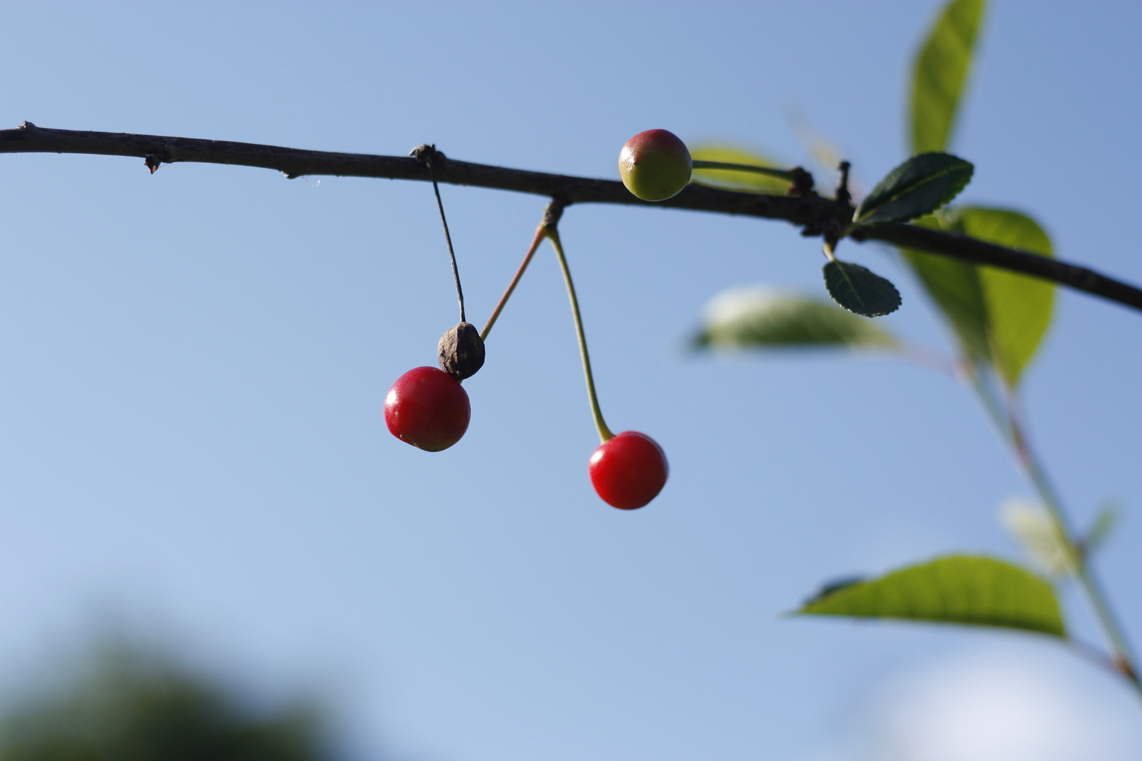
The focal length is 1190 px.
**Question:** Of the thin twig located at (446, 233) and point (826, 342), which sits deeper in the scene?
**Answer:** point (826, 342)

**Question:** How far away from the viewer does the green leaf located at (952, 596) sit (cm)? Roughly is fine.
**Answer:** 25

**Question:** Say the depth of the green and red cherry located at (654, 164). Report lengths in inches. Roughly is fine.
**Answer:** 7

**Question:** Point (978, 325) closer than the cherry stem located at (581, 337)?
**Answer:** no

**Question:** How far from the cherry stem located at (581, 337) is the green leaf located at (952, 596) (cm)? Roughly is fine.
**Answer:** 10

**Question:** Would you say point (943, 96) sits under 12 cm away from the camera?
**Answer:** no

